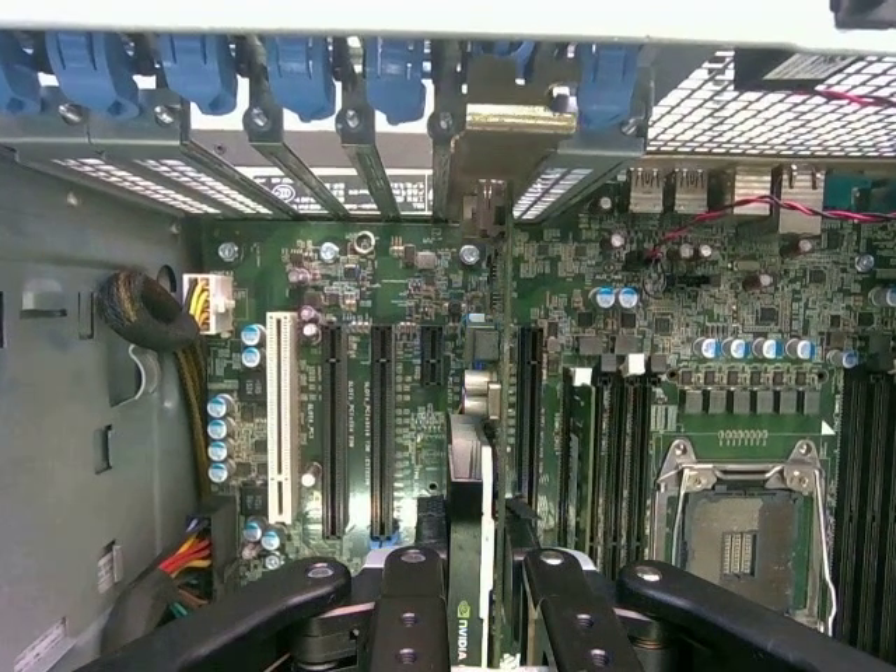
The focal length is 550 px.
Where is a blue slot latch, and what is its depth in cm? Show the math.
Location: (301, 62)
Edge pixels: (271, 81), (330, 73)
Apparent size = √((330 - 271)² + (81 - 73)²) = 60 px
Real size ≈ 1.2 cm
Distance = focal length × real size / apparent size = 550 × 1.2 / 60 = 11.0 cm
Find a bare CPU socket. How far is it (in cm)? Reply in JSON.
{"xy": [735, 534], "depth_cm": 24.0}
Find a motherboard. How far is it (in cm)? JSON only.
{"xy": [391, 266], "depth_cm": 23.1}
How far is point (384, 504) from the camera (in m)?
0.23
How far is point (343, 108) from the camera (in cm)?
11.7
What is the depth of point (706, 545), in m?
0.24
